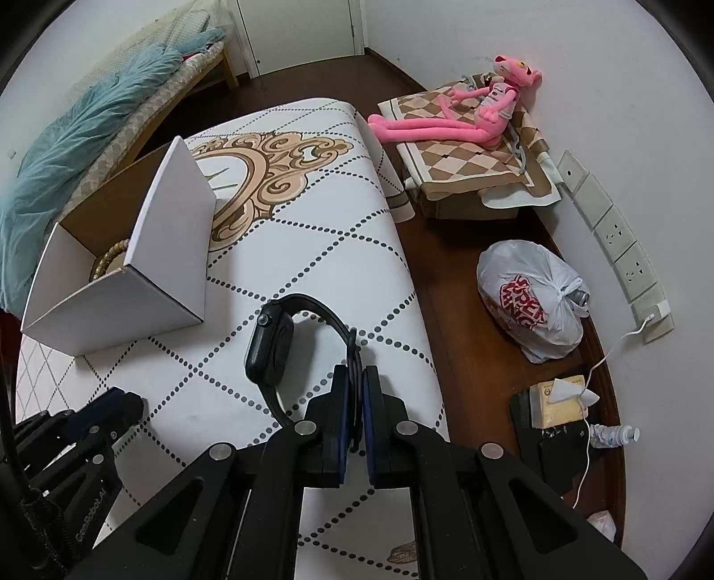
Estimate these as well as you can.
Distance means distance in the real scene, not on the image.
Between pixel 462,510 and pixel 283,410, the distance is 11 cm.
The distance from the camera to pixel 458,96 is 57 cm.
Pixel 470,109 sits 60 cm from the camera.
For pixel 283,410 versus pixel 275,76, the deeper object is pixel 275,76.
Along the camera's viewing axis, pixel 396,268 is 16 cm out.
